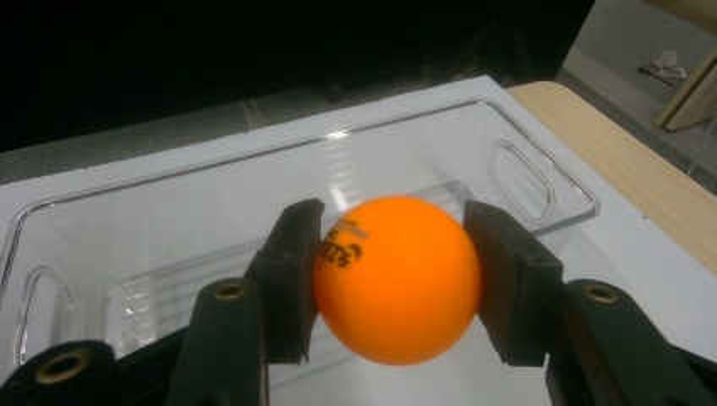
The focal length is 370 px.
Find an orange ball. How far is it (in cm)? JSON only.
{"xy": [396, 269], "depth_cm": 7.6}
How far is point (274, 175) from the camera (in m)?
0.213
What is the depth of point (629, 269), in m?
0.236
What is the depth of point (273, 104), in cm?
139.5
